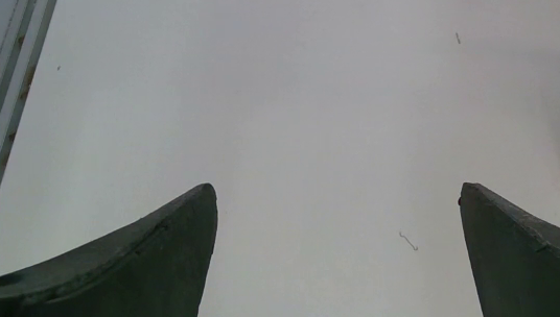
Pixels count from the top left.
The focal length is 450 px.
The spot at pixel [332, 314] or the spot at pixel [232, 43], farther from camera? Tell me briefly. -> the spot at pixel [232, 43]
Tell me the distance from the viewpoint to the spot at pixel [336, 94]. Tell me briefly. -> It's roughly 426 millimetres from the lens.
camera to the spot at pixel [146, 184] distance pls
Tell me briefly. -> I'd say 411 millimetres.
